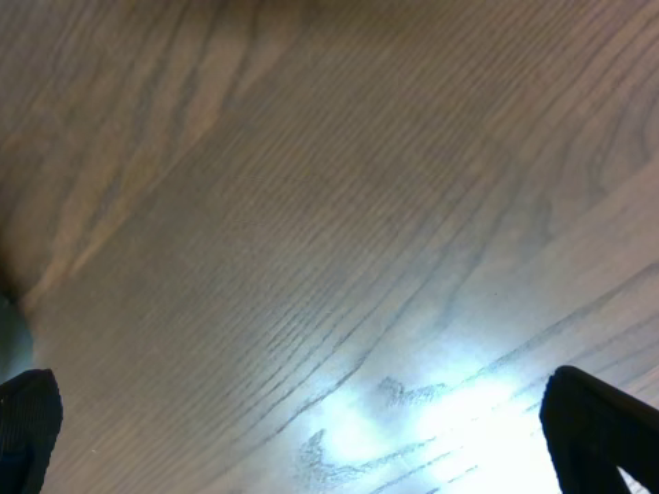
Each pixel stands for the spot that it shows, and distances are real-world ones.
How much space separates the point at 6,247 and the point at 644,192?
0.380m

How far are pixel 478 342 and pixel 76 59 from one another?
0.947ft

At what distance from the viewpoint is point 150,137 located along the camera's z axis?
0.840ft

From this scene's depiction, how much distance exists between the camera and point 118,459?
298mm

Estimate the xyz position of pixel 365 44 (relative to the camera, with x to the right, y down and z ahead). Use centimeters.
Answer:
(2.0, -10.9, 24.1)

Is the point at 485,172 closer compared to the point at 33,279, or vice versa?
the point at 485,172

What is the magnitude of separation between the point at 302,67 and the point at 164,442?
25.5 cm

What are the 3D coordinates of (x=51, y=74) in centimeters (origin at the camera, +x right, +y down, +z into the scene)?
(-16.4, -10.2, 25.2)

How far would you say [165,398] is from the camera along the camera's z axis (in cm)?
28.7

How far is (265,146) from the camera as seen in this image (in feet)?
0.832

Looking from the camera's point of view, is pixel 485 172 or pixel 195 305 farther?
pixel 195 305

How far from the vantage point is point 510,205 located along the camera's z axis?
253 millimetres

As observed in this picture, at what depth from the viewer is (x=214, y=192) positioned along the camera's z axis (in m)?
0.260

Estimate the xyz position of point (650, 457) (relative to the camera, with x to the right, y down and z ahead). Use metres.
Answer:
(0.043, 0.029, 0.062)

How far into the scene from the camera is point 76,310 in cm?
27.9

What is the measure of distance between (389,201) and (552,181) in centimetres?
8.9

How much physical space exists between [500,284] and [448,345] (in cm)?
4.7

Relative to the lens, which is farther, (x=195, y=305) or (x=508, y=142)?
(x=195, y=305)

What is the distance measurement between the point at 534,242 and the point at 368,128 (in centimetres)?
11.3

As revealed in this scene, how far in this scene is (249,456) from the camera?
292 mm

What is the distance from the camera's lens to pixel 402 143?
25.0 centimetres
